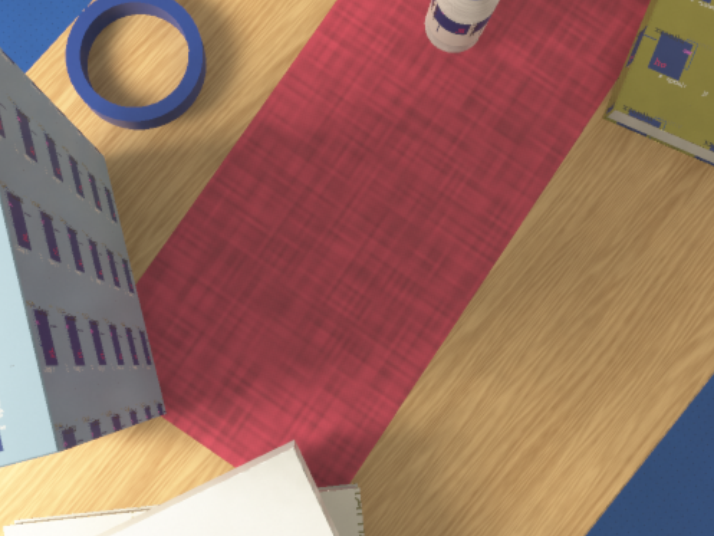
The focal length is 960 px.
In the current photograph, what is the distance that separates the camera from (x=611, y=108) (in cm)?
68.8

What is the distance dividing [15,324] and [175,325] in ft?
0.975

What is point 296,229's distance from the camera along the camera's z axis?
685 millimetres

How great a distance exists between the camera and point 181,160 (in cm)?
68.6

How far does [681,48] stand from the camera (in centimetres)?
68.7

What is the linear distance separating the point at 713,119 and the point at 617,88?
7.0 cm

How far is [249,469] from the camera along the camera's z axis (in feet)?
1.916

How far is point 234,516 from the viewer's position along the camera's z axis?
580 mm

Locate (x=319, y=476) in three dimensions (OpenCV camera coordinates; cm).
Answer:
(-2.6, 14.5, 66.9)

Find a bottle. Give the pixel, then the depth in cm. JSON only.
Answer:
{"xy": [464, 0], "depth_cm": 62.2}

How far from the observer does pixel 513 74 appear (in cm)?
70.6

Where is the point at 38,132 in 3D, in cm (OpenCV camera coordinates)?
(-16.2, -6.8, 48.2)

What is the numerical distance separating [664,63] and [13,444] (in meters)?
0.517

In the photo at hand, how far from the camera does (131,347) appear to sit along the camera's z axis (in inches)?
23.41
